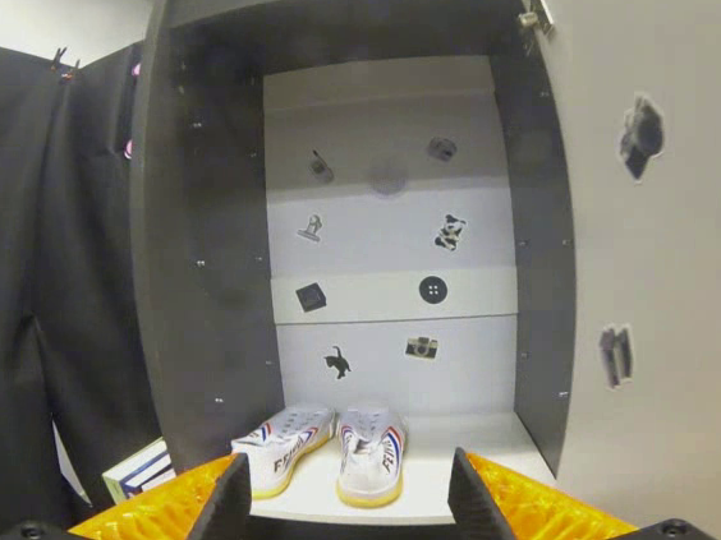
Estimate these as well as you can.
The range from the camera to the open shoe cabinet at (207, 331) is 40.5 cm.
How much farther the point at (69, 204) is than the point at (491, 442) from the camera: 34.8 cm.
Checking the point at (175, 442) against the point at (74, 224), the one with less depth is the point at (175, 442).
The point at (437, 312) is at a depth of 56.9 cm.
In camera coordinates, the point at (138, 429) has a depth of 80.1 cm.
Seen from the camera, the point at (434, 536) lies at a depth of 49.5 cm.
